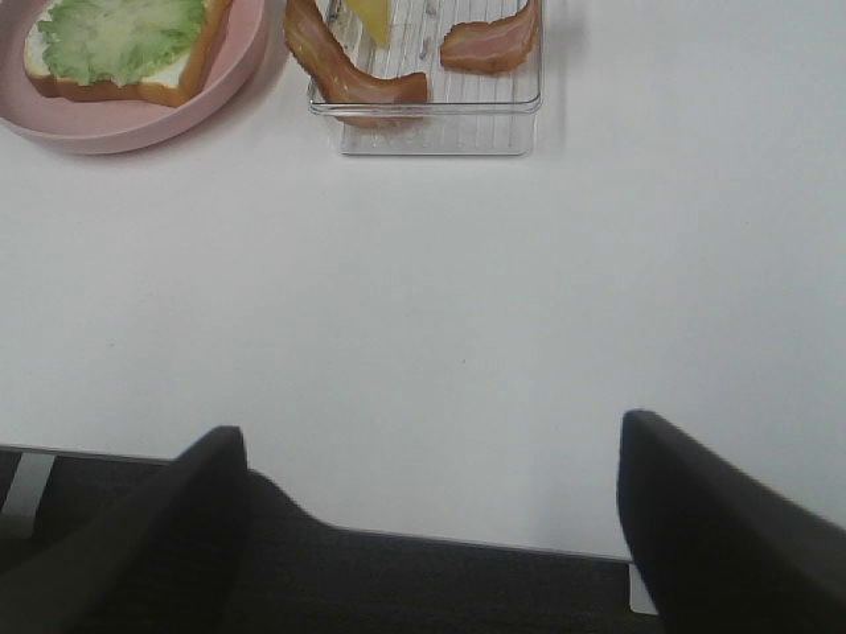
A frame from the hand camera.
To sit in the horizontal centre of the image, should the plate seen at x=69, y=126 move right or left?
right
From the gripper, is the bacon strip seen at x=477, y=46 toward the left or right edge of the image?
right
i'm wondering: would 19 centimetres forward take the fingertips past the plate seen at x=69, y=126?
no
